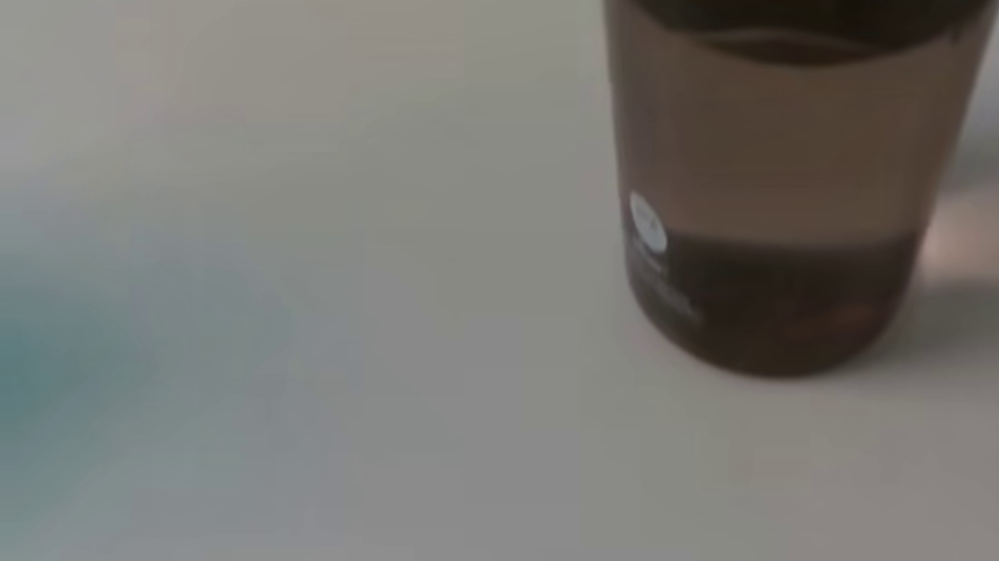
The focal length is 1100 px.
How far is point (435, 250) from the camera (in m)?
0.279
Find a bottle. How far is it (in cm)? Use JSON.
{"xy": [793, 98], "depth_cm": 18.7}
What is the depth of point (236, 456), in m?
0.253
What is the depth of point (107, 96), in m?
0.312
